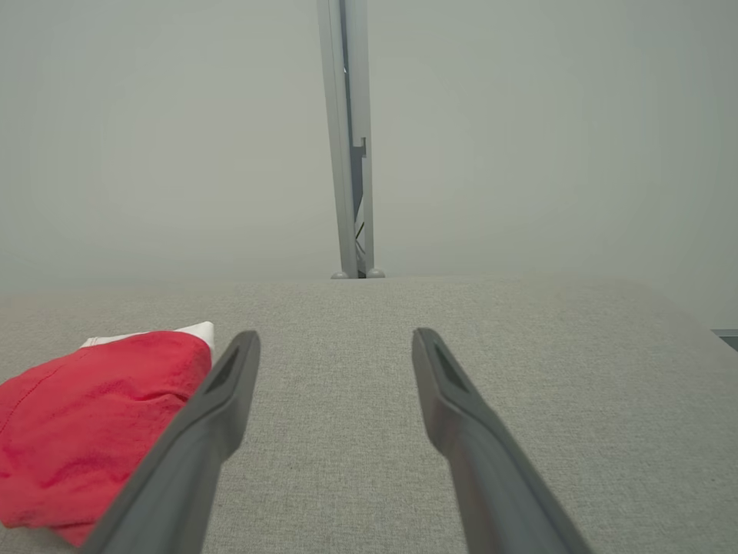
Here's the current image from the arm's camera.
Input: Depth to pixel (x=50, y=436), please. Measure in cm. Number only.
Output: 21.7
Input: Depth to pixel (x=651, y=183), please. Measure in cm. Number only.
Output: 73.4
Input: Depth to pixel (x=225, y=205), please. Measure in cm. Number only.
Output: 74.4
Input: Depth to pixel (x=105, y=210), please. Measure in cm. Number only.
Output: 74.1
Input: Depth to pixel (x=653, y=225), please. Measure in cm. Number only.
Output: 76.8
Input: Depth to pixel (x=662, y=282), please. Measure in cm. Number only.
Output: 82.1
